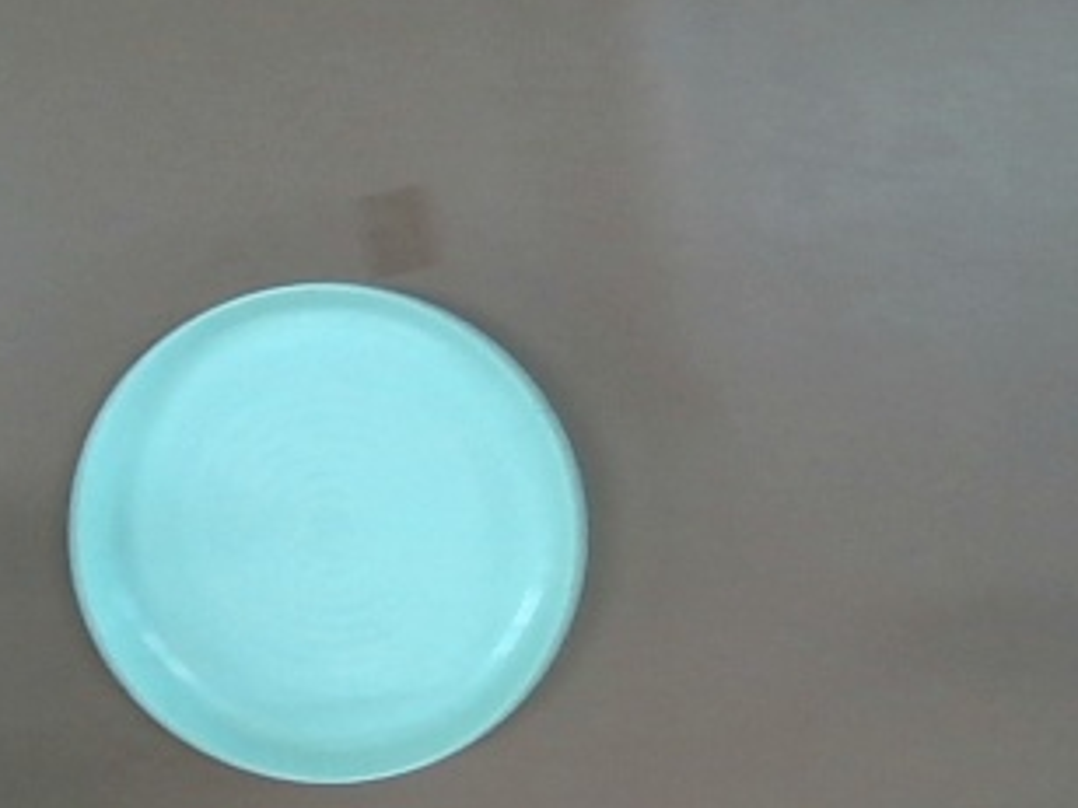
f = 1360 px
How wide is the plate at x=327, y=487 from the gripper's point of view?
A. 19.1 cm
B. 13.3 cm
A.
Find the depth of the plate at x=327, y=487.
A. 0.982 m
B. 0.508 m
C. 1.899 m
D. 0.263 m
B.
